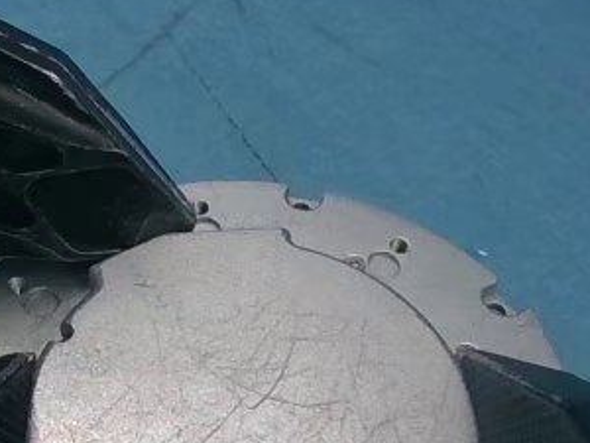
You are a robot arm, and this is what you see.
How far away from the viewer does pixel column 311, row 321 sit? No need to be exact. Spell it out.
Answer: ten centimetres
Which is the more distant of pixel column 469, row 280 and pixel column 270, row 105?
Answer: pixel column 270, row 105
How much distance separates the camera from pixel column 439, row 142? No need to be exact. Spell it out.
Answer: twenty-one centimetres
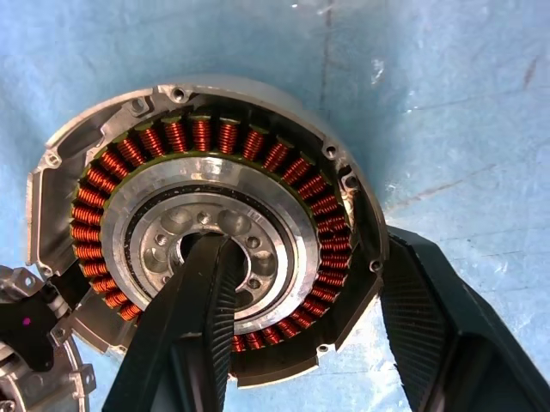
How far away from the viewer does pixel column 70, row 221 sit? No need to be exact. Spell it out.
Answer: nine centimetres
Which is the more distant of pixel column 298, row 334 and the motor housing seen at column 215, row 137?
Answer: pixel column 298, row 334
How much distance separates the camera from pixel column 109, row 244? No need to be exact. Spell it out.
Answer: nine centimetres
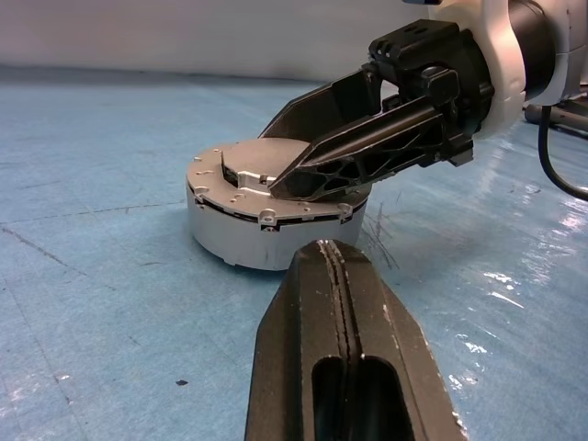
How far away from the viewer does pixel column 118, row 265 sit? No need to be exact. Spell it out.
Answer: sixteen centimetres
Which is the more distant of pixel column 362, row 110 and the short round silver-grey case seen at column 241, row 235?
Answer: pixel column 362, row 110
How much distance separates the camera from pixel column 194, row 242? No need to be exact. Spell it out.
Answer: nineteen centimetres
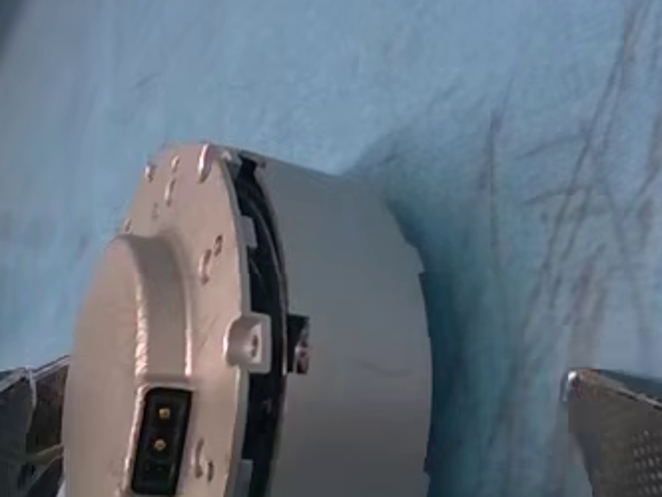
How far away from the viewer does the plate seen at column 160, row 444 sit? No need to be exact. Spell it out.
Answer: twelve centimetres
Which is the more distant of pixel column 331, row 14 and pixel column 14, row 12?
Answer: pixel column 14, row 12
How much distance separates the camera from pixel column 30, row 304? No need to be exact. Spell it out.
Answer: thirty-nine centimetres
